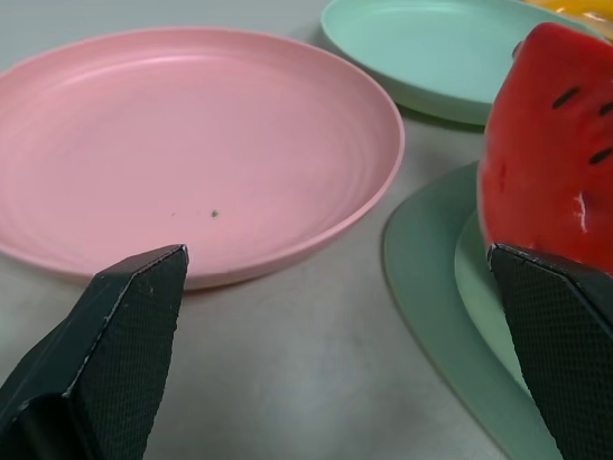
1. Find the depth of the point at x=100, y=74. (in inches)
9.6
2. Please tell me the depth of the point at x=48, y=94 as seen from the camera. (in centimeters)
22.6
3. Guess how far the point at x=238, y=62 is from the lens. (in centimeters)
27.0
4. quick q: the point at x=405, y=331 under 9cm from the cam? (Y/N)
N
